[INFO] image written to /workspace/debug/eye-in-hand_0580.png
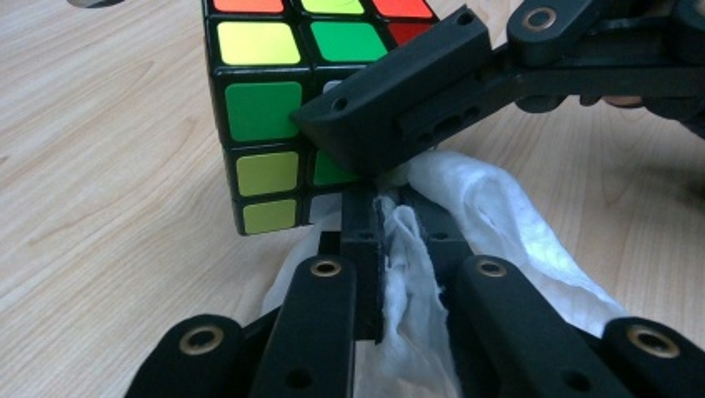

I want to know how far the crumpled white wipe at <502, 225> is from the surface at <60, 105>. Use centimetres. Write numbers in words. Twenty-five centimetres
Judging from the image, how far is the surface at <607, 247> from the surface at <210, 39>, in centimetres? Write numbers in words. Nineteen centimetres
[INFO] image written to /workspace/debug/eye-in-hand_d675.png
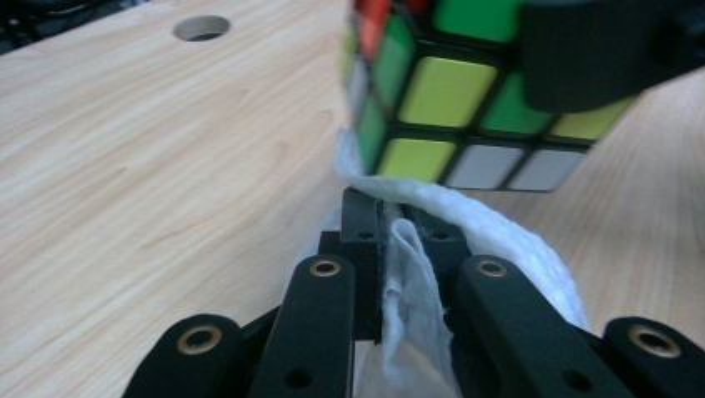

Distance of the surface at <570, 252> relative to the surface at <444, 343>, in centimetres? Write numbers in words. Fourteen centimetres
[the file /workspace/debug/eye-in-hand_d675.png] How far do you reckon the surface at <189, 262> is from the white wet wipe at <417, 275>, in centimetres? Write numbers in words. Thirteen centimetres
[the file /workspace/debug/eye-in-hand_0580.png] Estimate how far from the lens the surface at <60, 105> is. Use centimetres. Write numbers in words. Twenty-one centimetres
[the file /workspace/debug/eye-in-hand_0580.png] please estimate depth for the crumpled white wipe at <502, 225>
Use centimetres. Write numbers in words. Ten centimetres
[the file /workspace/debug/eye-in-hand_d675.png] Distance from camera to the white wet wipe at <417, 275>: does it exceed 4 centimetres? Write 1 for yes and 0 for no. 1
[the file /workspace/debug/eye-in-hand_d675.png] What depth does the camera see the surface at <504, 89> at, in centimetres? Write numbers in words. Seven centimetres
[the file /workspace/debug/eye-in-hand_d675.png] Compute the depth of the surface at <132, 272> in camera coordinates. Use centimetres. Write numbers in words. Seventeen centimetres
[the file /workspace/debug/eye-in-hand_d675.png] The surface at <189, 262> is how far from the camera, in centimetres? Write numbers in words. Seventeen centimetres
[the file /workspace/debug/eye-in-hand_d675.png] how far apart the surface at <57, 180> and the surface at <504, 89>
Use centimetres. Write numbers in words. Twenty-four centimetres
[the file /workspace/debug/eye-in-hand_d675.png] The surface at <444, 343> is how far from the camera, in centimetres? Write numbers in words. Seven centimetres
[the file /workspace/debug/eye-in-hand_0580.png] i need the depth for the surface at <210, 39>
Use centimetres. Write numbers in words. Seven centimetres
